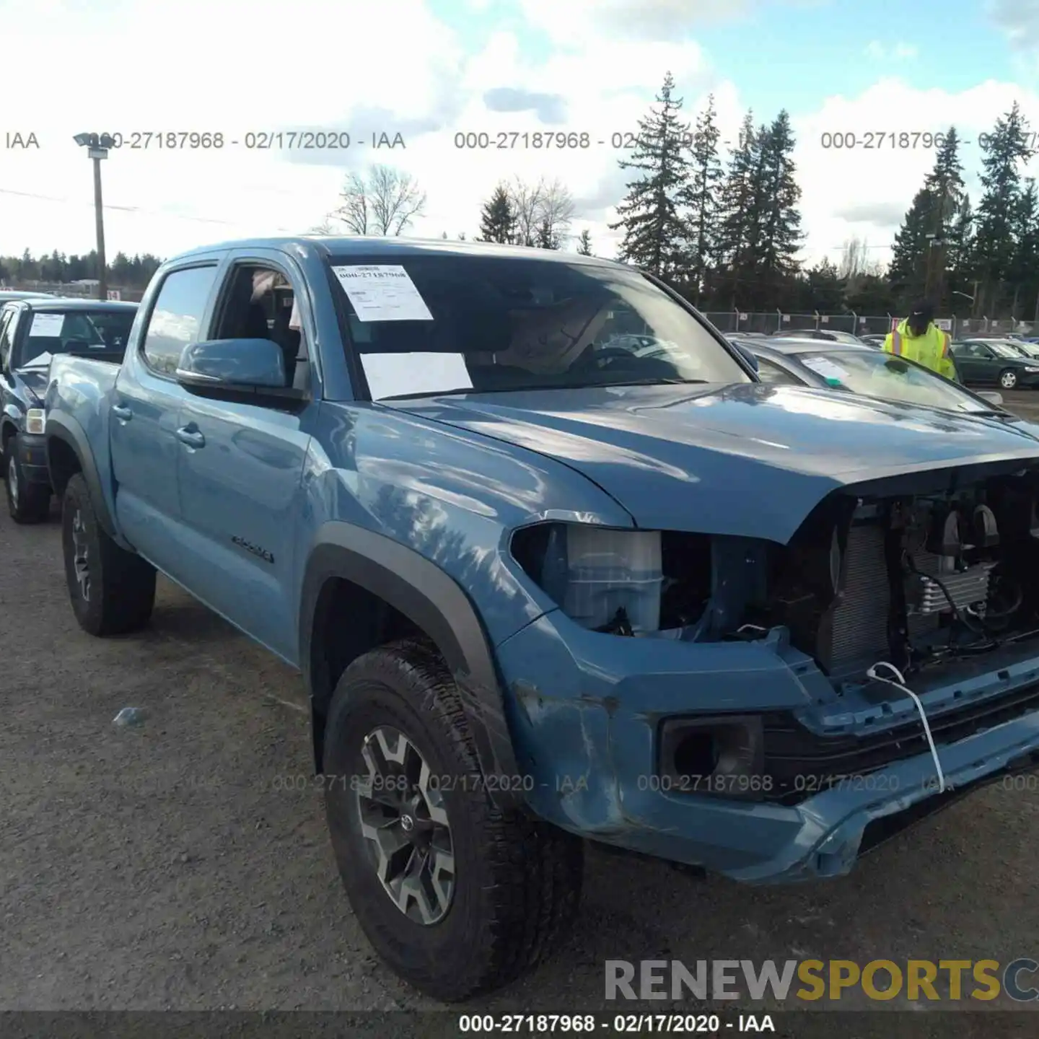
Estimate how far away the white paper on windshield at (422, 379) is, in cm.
307.8
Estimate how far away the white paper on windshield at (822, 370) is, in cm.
753.9
